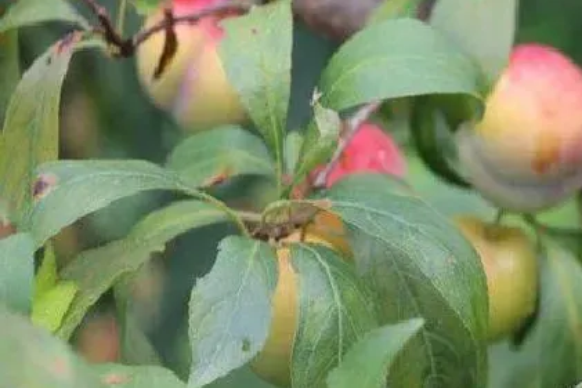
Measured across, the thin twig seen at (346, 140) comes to 0.3 centimetres.
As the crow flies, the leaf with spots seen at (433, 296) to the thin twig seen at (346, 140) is 6.7 centimetres.
